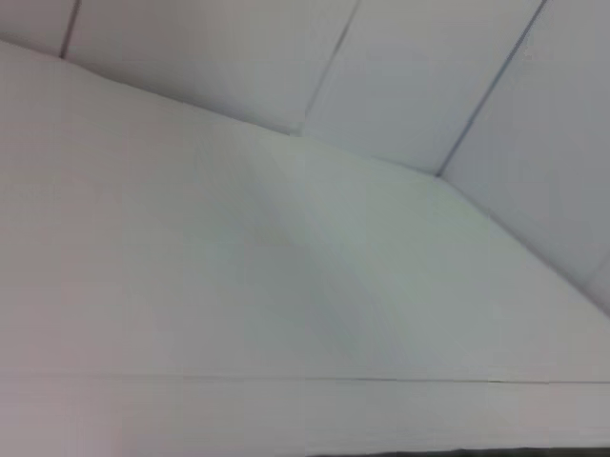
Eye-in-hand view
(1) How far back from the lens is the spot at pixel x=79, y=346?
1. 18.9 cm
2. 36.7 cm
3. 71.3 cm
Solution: 2.
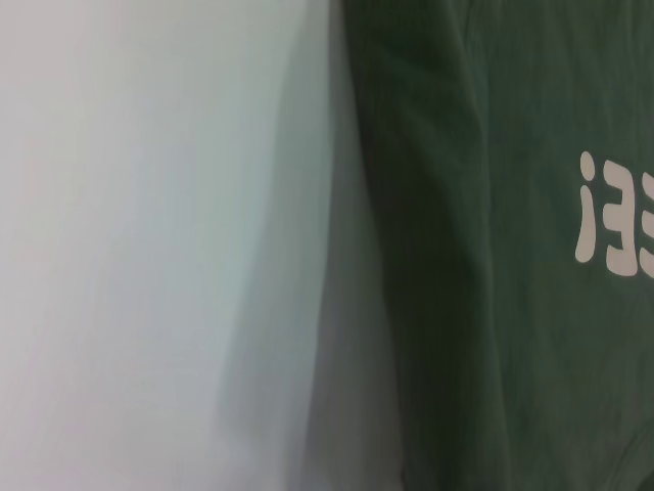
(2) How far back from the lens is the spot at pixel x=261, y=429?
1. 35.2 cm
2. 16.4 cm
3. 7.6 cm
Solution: 2.
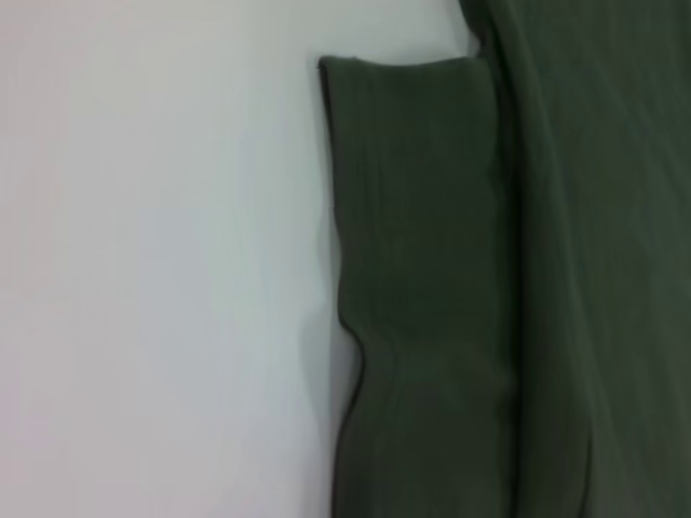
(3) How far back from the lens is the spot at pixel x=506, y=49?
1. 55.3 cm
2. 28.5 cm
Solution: 2.
